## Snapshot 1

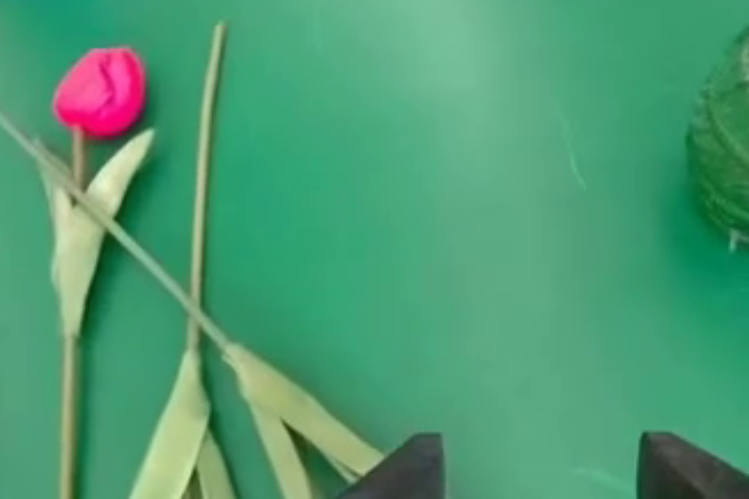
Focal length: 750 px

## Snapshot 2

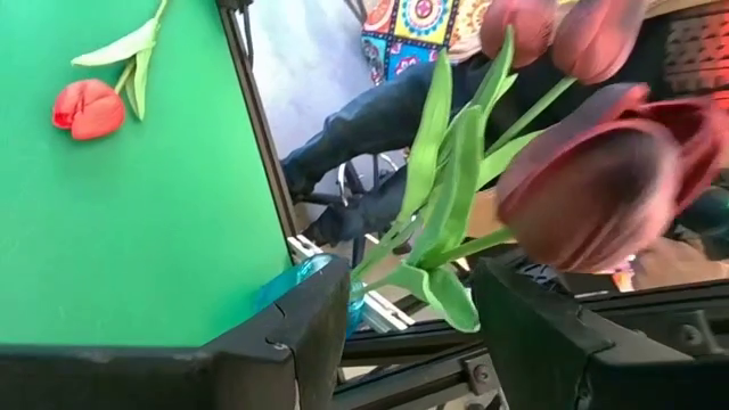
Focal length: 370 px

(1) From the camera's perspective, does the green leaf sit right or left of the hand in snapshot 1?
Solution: left
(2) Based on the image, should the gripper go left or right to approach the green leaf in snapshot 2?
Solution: left
